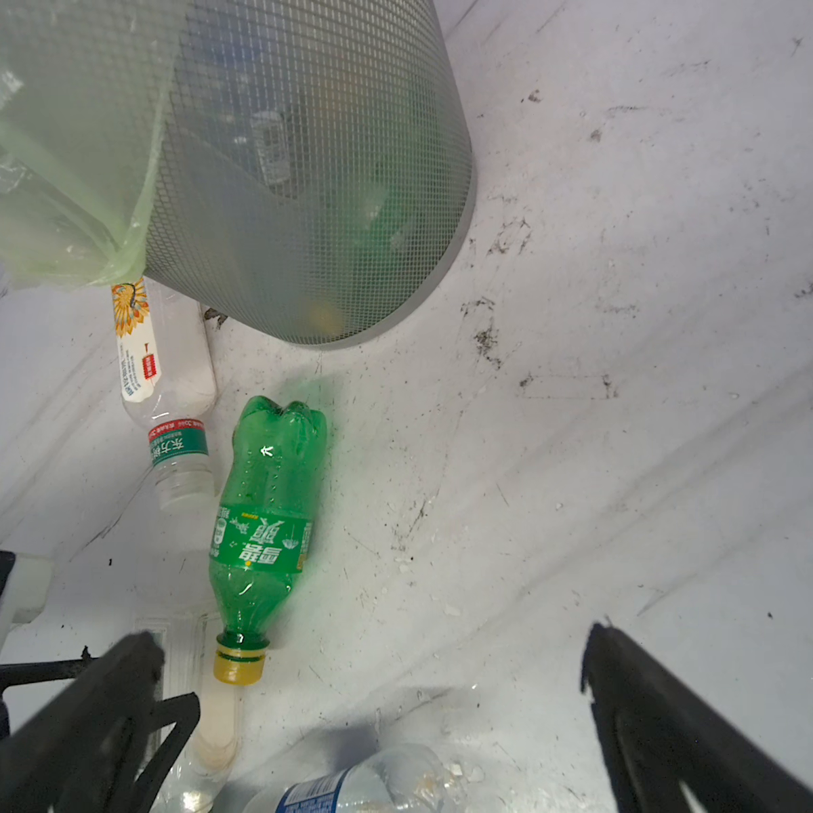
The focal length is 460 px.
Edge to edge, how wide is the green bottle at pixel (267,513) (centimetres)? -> 5.8cm.
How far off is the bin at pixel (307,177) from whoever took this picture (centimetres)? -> 20.6cm.
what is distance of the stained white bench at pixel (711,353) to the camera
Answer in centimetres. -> 23.4cm.
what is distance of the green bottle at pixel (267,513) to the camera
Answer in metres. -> 0.275m.
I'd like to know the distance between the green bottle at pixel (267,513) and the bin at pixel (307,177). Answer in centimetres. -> 17.5cm.
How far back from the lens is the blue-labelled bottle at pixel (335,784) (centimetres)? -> 23.0cm.
